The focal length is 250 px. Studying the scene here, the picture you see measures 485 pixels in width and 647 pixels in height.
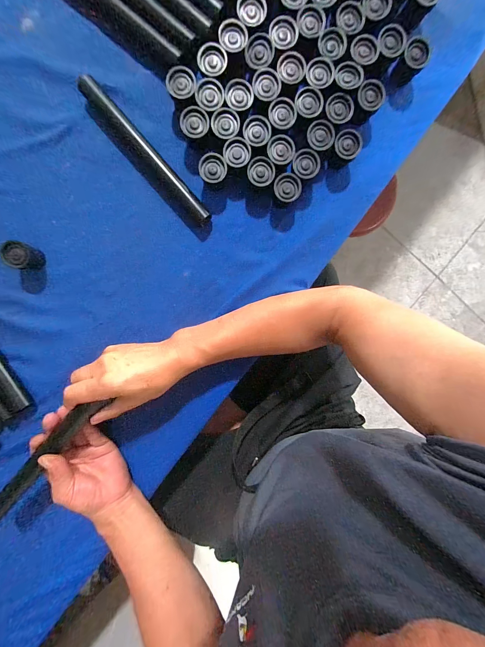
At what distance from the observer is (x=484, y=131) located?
92.4cm

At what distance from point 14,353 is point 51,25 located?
429mm

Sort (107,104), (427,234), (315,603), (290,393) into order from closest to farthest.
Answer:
(315,603) → (107,104) → (290,393) → (427,234)

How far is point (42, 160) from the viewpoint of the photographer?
0.338 m

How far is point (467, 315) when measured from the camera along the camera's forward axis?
1085mm

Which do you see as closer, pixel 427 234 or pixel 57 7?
pixel 57 7

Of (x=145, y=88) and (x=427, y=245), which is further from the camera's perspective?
(x=427, y=245)

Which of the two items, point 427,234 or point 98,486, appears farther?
point 427,234

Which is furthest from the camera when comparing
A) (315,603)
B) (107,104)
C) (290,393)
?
(290,393)

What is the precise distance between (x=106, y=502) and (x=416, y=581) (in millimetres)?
348

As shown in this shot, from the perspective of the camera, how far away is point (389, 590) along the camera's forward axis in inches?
6.21

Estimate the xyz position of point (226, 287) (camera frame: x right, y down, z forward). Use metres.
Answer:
(-0.024, -0.053, 0.365)

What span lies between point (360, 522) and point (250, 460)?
0.902 ft

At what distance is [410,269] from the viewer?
3.456ft

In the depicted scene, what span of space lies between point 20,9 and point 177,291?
39.3 centimetres

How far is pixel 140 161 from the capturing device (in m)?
0.337

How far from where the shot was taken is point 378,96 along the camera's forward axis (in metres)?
0.313

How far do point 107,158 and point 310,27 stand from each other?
30.0 centimetres

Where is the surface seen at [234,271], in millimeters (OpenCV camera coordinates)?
(-11, -75, 361)

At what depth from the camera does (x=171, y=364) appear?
30.2 centimetres

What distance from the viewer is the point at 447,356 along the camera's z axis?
19.2cm

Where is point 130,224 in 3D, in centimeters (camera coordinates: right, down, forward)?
(-16.0, -14.1, 35.9)
